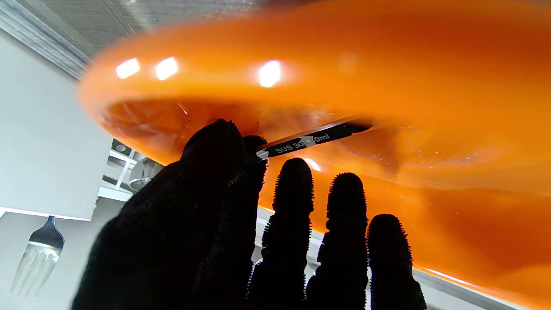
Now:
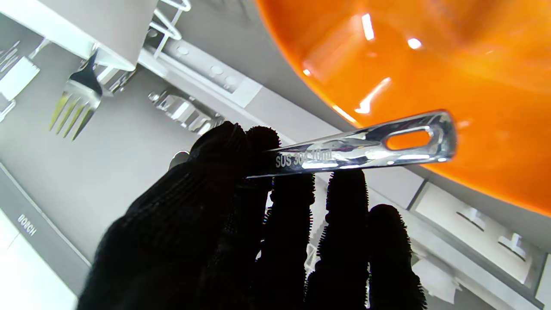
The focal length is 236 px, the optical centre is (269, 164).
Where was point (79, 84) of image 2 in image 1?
[39, 243]
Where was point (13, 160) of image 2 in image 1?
out of view
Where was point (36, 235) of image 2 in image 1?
out of view
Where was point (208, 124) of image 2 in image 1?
hidden
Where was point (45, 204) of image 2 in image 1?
out of view
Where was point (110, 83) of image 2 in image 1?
hidden
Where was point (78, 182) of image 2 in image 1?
out of view
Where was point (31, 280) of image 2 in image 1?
out of view
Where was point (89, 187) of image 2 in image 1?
out of view
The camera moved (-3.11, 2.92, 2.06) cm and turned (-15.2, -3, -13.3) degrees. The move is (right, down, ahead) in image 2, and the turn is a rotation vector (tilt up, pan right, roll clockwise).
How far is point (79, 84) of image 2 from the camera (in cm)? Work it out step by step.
In image 1: (39, 243)
Lens distortion: small
Without the rotation = (39, 243) rotated by (15.2, 3, 13.3) degrees = (62, 127)
Disparity in y = 127 - 84 = 43 px
Pixels from centre = 127 - 164 = -37 px
Depth = (focal length * move down - pixels from centre * move ahead) / disparity = (236 * 2.92 - (-37) * 2.06) / 43 = (689.12 - (-76.22)) / 43 = 765.34 / 43 = 17.8 cm
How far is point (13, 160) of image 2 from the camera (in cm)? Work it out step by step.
In image 1: out of view, so can't triangulate
Depth by eye ~ 47.5 cm
